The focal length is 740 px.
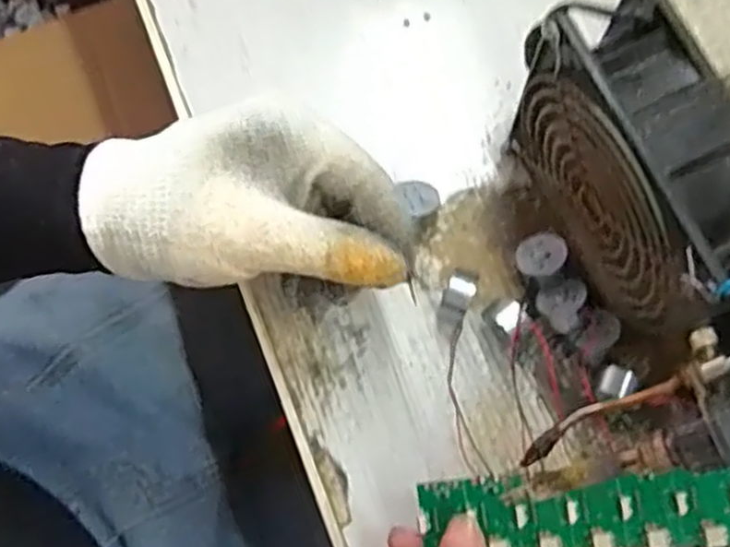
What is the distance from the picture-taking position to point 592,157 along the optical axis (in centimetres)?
28.0

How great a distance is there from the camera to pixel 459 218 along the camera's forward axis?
0.36 m

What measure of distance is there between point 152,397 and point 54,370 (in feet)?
0.20

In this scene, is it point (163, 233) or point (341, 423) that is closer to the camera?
point (163, 233)

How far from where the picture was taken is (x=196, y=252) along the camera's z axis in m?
0.28

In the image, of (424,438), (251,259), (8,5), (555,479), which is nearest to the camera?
(555,479)

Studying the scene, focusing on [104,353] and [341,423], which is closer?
[341,423]

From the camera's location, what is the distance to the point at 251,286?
354 millimetres

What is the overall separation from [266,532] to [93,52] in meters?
0.39

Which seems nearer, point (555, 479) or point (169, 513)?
point (555, 479)

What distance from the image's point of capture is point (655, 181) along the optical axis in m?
0.24

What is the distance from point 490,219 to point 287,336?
4.51 inches

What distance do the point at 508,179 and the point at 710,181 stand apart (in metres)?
0.13

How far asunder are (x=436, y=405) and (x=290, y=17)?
21.4cm

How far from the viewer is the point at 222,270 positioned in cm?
28.2

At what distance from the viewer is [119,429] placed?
47.1 cm

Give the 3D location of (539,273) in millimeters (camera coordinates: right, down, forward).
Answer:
(82, 0, 338)

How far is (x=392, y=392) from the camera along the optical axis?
0.35 meters

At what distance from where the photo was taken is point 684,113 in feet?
0.80

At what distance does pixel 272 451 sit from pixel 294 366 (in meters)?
0.21

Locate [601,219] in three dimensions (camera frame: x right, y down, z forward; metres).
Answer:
(0.097, -0.022, 0.295)

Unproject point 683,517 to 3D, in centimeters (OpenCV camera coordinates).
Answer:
(11.6, 8.9, 26.2)

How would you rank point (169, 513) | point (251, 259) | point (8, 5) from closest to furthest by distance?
point (251, 259) < point (169, 513) < point (8, 5)
